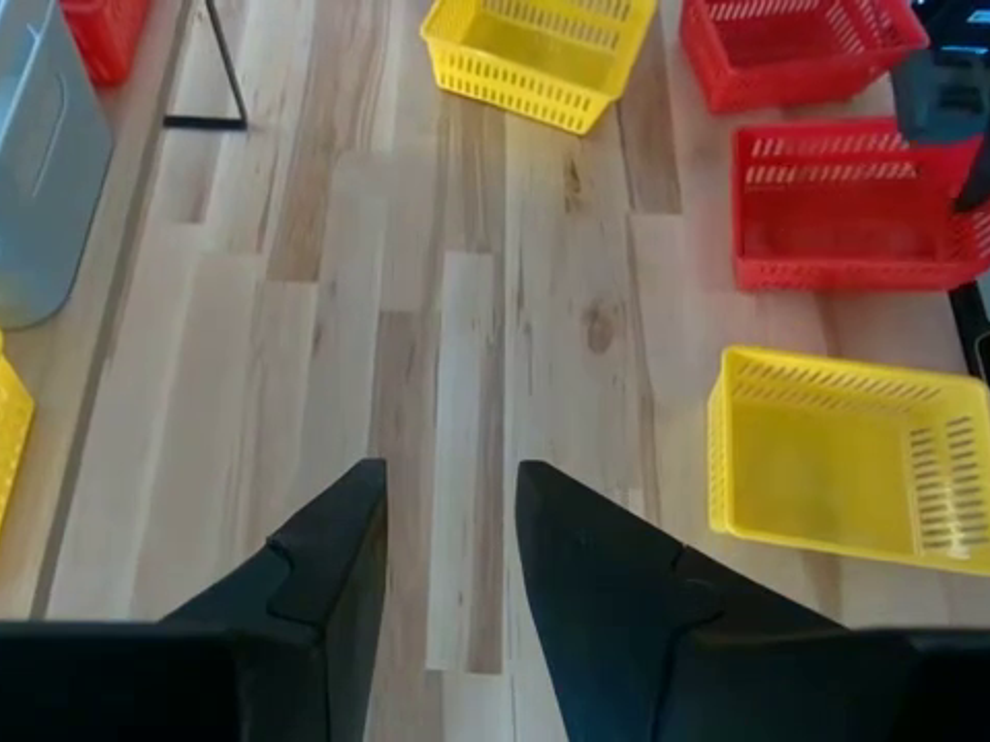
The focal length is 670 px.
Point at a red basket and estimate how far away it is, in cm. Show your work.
Pixel: (848, 225)
Edges: (878, 118), (878, 289)
Size in the image = 289 - 118 = 171 px
Actual size ≈ 11.8 cm
Distance = focal length × actual size / size in the image = 670 × 11.8 / 171 = 46.2 cm
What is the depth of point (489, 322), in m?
0.468
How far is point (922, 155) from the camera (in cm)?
47.1
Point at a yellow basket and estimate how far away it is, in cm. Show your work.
Pixel: (854, 444)
Edges: (853, 555), (880, 365)
Size in the image = √((880 - 853)² + (555 - 365)²) = 192 px
Actual size ≈ 11.8 cm
Distance = focal length × actual size / size in the image = 670 × 11.8 / 192 = 41.2 cm
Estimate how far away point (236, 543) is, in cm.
41.4
